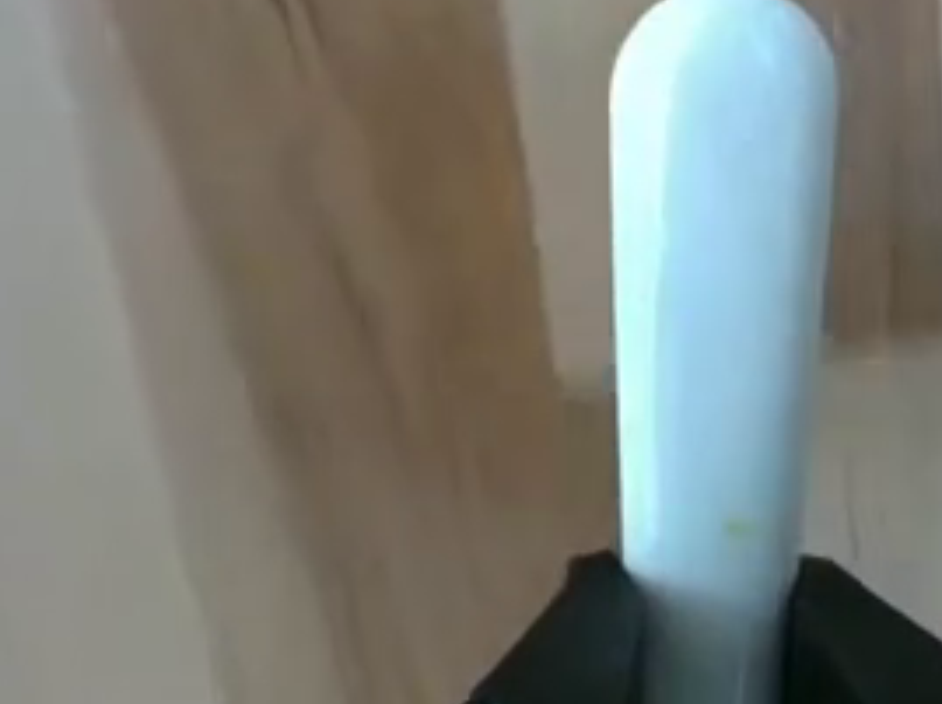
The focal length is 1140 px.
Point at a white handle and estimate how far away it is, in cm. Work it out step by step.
Pixel: (723, 85)
Opposite edges: (621, 460), (803, 460)
Span in the image = 803 - 621 = 182 px
Physical span: about 1.5 cm
Depth = focal length * physical span / span in the image = 1140 * 1.5 / 182 = 9.4 cm
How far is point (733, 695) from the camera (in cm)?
9.9
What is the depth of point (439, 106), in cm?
11.8
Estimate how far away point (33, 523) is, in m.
0.128
